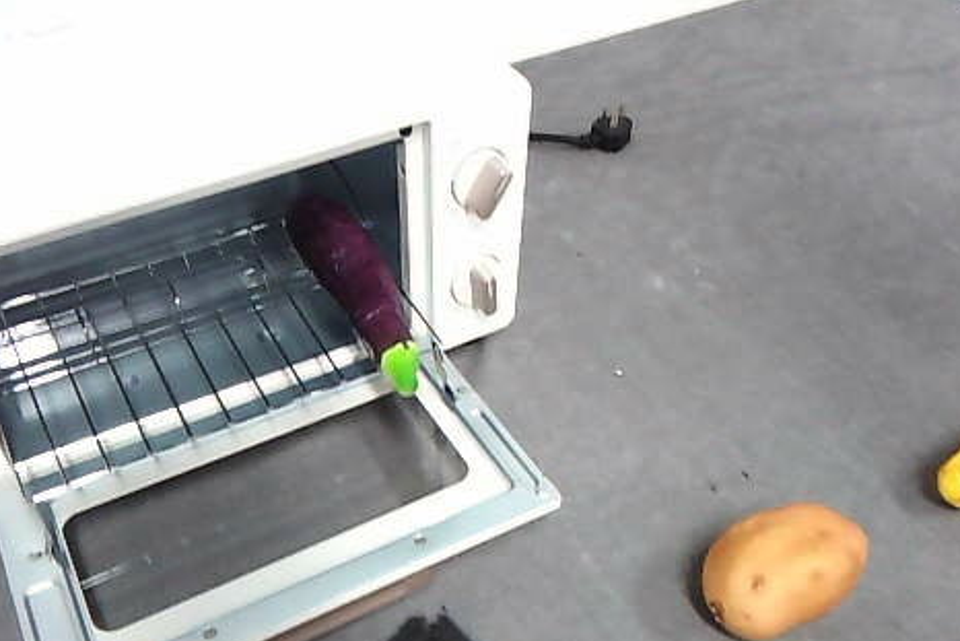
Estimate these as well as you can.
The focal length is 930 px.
The physical width of the eggplant near <353, 273> comes out to 1.5 in.
In this image, the depth of the open oven near <163, 87> is roughly 20.1 in.
